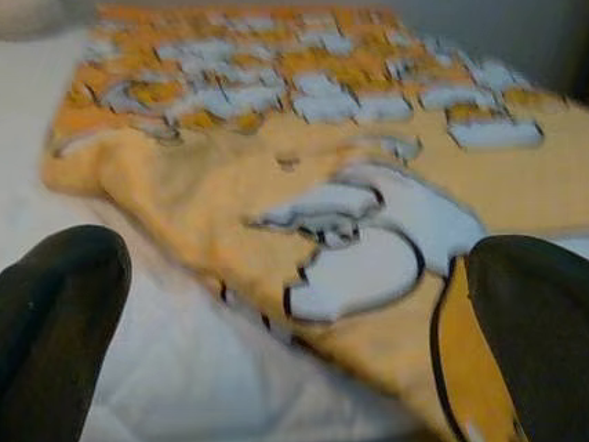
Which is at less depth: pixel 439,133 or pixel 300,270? The nearer to the camera, of pixel 439,133 and pixel 300,270, is pixel 300,270.
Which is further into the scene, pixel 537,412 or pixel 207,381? Comparing how far pixel 537,412 and pixel 207,381 are from the camera, the farther is pixel 207,381.
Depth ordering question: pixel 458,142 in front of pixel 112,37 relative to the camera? yes
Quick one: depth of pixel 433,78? Looking through the camera, pixel 433,78 is about 97.7 centimeters away.
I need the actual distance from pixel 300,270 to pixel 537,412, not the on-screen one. Pixel 300,270 and pixel 537,412 sit about 37.0 centimeters from each other.
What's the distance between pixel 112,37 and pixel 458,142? A straight line from pixel 112,37 to pixel 458,142 would be 84.2 centimeters long.
